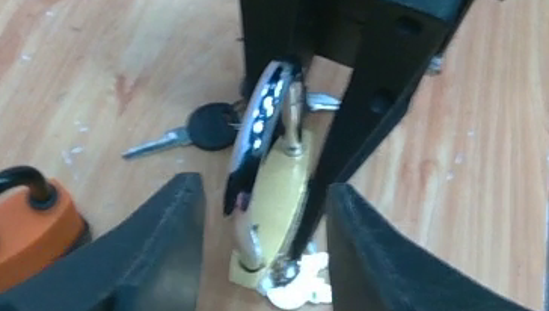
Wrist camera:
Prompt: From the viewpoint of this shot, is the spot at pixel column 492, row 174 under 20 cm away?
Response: No.

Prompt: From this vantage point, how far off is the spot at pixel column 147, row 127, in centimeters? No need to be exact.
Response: 30

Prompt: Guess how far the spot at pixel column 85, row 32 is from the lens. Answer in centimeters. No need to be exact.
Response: 32

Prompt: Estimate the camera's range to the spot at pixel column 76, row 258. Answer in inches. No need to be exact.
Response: 4

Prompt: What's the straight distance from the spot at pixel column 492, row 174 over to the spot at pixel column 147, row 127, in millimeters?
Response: 160

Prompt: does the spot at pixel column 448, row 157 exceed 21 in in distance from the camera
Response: No.

